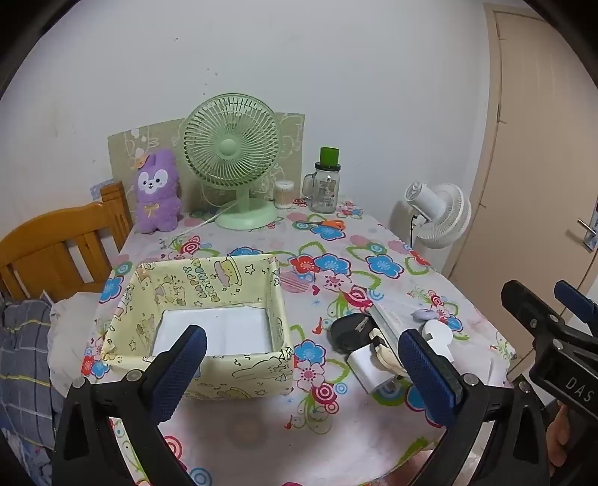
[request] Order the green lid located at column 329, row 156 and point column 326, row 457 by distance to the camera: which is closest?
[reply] Point column 326, row 457.
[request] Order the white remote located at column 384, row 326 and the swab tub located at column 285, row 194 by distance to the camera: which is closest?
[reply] The white remote.
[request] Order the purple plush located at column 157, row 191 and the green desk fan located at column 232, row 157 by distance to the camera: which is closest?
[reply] The green desk fan.
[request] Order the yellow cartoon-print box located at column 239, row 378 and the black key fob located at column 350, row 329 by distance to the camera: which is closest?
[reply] The yellow cartoon-print box.
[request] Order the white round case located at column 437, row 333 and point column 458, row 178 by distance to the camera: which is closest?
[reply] The white round case located at column 437, row 333.
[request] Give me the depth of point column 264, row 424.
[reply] Approx. 20.3cm.
